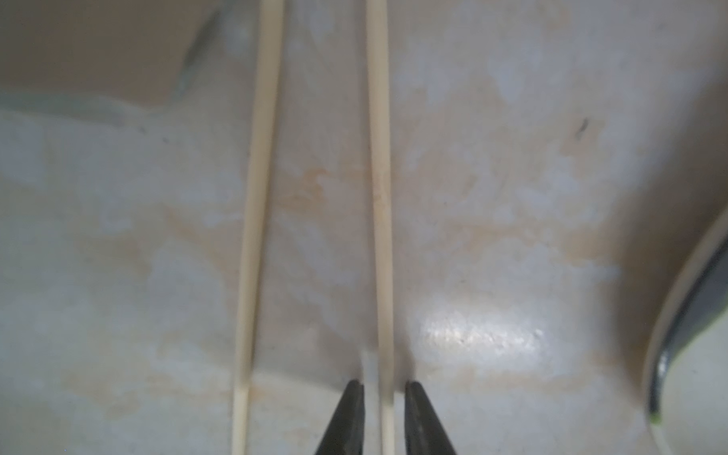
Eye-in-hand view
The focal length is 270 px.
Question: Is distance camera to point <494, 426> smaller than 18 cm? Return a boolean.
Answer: true

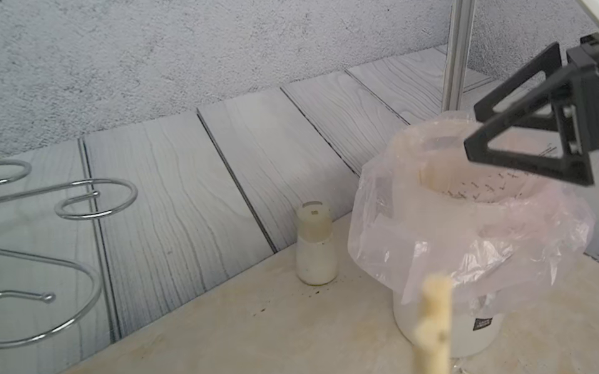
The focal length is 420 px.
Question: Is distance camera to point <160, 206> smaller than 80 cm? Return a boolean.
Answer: true

